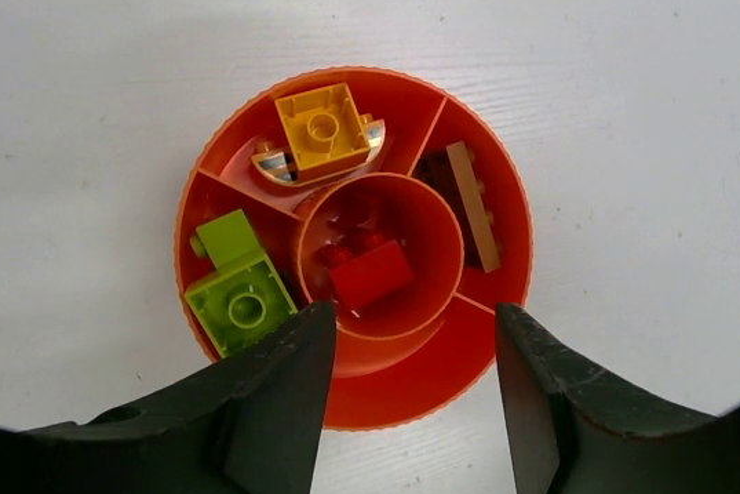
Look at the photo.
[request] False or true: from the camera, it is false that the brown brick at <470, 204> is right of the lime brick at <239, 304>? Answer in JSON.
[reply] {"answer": "false"}
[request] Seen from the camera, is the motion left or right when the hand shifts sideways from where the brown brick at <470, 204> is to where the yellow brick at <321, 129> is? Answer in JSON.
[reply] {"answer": "left"}
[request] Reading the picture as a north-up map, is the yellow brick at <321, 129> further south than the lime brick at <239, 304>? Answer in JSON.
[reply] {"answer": "no"}
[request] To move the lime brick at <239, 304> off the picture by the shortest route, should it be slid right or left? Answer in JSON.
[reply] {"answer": "left"}
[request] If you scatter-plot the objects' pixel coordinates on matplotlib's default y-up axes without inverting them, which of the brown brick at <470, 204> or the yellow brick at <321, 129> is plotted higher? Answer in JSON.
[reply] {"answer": "the brown brick"}
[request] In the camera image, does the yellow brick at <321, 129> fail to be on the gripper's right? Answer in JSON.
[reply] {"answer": "yes"}
